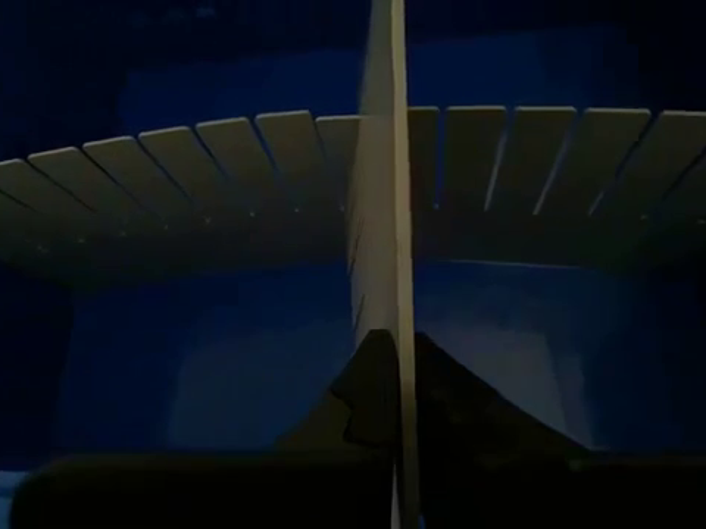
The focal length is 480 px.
<question>The surface at 522,43 or the surface at 603,437, which one's closer?</question>
<answer>the surface at 603,437</answer>
<question>Estimate the camera's range to the surface at 568,359. (in centimetres) Round it.</question>
<answer>20 centimetres</answer>
<question>what's the real distance the surface at 468,409 to the surface at 602,347
(in centimetres) Round it.</question>
<answer>16 centimetres</answer>
<question>Quick one: depth of the surface at 468,409? (in centimetres) Round it.</question>
<answer>7 centimetres</answer>
<question>What's the spatial distance between the surface at 653,360 and the surface at 603,437? (in centimetres) Round it.</question>
<answer>4 centimetres</answer>
<question>distance the surface at 568,359 and the surface at 319,81
(in centimetres) Round it.</question>
<answer>20 centimetres</answer>
<question>depth of the surface at 602,347
(in centimetres) Round it.</question>
<answer>20 centimetres</answer>
<question>camera to the surface at 319,81 distance pls
(in centimetres) Round it.</question>
<answer>27 centimetres</answer>
